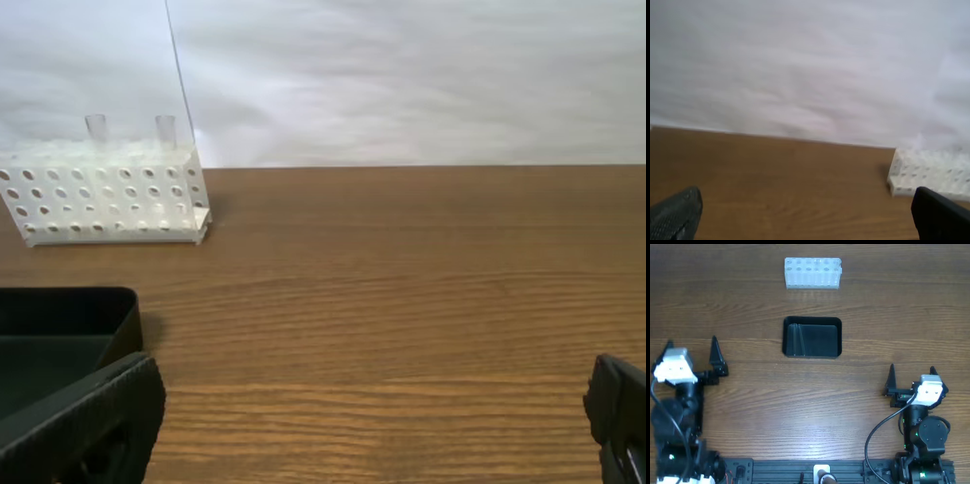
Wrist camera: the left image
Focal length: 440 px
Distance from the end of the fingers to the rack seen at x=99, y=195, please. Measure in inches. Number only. 16.9
